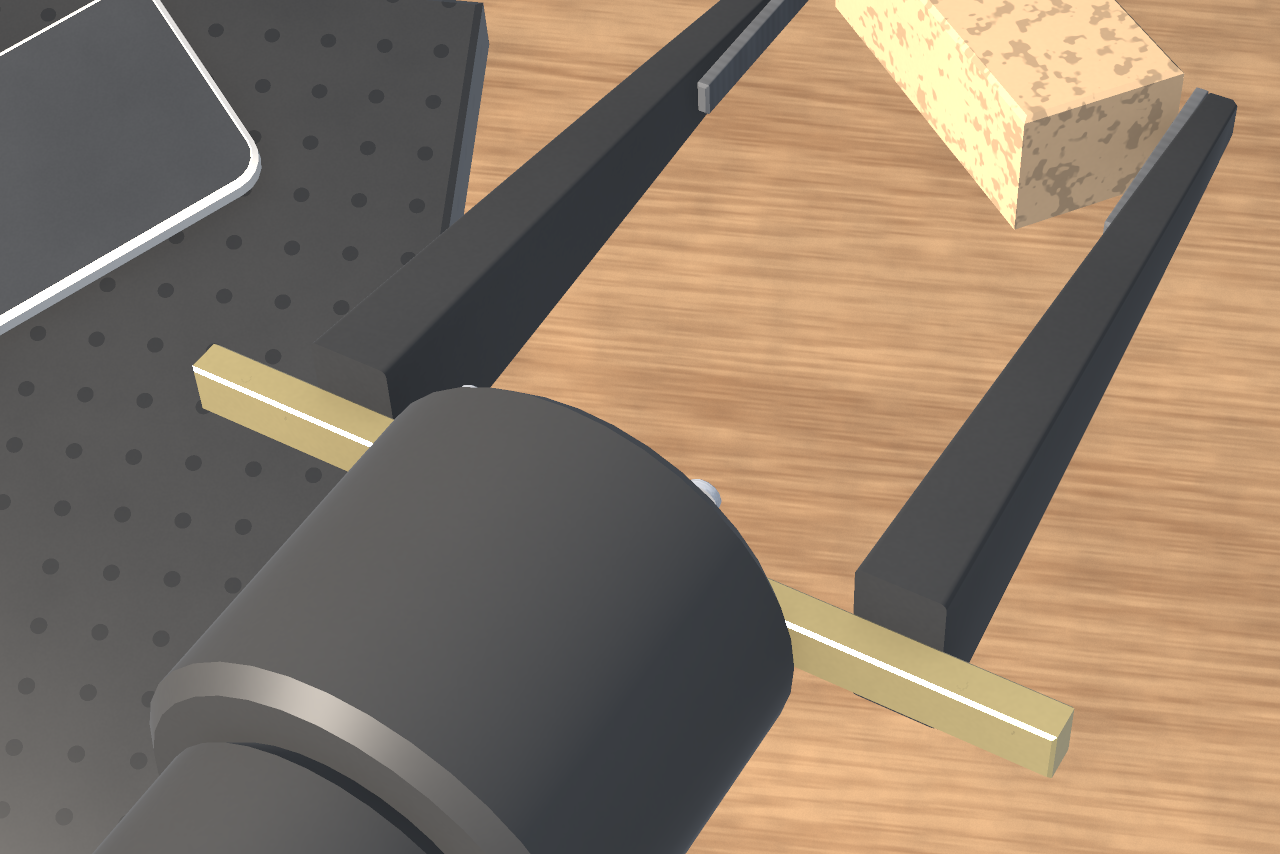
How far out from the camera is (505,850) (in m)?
0.27

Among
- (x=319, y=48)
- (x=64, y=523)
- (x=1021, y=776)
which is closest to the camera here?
(x=64, y=523)

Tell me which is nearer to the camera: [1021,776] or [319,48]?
[319,48]

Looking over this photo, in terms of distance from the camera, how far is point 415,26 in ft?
2.38

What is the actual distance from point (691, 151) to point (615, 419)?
0.21m

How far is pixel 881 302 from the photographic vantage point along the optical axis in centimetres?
171.3

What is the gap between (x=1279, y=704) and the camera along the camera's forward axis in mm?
1611

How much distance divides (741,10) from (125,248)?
33.5 cm

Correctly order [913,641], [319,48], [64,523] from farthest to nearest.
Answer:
1. [319,48]
2. [64,523]
3. [913,641]

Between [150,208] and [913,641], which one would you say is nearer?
[913,641]

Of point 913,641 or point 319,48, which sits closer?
point 913,641

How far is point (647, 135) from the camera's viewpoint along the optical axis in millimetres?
382

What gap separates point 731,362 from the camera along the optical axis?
1.70 metres

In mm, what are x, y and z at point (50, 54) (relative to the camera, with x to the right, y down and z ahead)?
(-171, -108, 715)

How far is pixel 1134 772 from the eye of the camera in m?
1.60

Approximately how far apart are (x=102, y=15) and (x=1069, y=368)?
1.487 ft

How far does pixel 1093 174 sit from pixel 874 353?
1.32 meters

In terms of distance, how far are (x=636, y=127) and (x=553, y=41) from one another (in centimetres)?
143.0

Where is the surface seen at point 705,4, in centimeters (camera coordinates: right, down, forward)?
(4.8, -30.7, 179.6)

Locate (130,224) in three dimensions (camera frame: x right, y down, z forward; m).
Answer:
(-0.143, -0.057, 0.696)

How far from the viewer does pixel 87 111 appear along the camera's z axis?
27.89 inches

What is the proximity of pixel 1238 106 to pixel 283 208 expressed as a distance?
1.19m

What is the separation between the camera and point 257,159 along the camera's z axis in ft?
2.31
